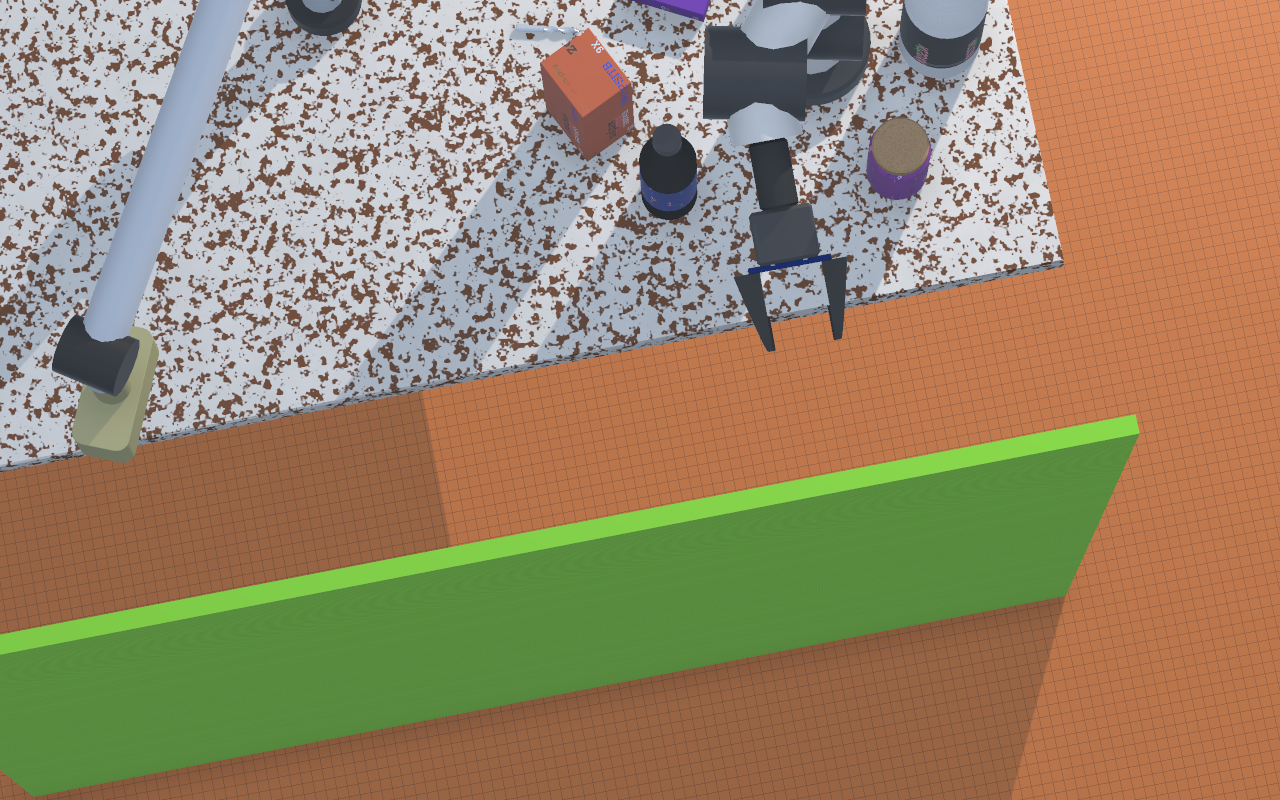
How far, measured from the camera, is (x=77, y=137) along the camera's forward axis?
16.553ft

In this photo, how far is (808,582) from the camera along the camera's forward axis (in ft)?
17.230

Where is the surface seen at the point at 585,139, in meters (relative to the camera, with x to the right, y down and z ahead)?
(-0.057, -0.274, 4.939)

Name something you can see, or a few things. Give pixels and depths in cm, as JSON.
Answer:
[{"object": "box", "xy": [587, 94], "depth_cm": 485.7}, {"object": "bottle", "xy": [668, 174], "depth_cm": 485.9}]

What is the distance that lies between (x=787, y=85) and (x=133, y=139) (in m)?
0.736

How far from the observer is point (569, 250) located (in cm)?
501.1

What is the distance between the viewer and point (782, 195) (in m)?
4.836

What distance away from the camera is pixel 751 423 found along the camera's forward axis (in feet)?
18.993

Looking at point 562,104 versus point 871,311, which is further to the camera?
point 871,311

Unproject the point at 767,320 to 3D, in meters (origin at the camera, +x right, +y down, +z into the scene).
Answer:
(0.132, -0.082, 4.858)

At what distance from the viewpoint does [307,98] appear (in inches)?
198.81

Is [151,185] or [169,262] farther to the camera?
[169,262]

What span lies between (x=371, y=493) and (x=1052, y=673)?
862 millimetres

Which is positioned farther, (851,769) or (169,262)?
(851,769)

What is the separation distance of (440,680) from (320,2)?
0.872 m

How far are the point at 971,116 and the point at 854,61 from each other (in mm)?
140

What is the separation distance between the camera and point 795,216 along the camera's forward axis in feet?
15.883

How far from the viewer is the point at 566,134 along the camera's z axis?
503.5 centimetres
